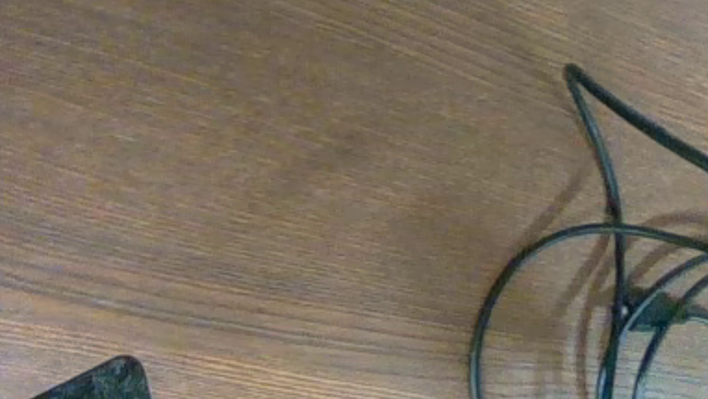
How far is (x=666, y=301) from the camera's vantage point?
1.157 feet

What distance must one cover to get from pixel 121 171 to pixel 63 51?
0.063 meters

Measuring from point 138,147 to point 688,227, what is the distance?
0.323m

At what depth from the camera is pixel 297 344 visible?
1.053 ft

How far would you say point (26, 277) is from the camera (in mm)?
304

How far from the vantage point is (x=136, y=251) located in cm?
31.1

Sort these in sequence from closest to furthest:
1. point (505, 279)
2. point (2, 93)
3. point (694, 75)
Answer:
1. point (2, 93)
2. point (505, 279)
3. point (694, 75)

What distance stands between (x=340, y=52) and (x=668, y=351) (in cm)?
26.9

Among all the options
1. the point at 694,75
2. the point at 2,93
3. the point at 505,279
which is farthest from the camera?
the point at 694,75

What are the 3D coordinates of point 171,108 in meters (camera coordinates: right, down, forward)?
(-0.089, -0.045, 0.314)

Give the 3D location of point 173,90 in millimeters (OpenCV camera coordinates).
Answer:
(-88, -55, 315)

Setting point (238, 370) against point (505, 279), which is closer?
point (238, 370)

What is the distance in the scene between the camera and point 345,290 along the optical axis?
0.325 m

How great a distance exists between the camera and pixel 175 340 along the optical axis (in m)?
0.313

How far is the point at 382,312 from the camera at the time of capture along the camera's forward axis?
0.328 m

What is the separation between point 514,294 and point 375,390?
0.308 feet

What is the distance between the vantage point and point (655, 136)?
351mm

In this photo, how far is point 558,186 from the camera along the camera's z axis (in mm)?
344

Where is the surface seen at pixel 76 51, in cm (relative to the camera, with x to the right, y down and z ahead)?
(-13.0, -7.1, 30.9)

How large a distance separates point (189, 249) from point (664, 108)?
11.47 inches

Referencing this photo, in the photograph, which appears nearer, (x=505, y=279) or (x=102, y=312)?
(x=102, y=312)

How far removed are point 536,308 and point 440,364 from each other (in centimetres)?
6.5

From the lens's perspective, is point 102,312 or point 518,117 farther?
point 518,117
